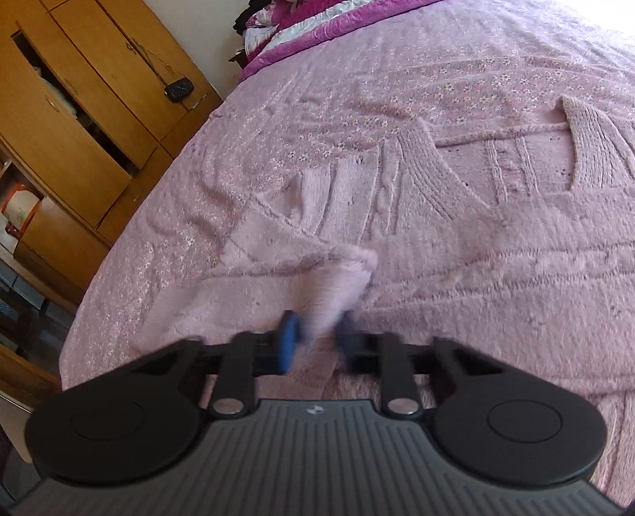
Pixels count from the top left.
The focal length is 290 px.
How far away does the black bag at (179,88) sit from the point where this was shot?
2.01 metres
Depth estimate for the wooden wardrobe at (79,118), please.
1.36 metres
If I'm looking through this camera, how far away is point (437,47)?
0.40 metres
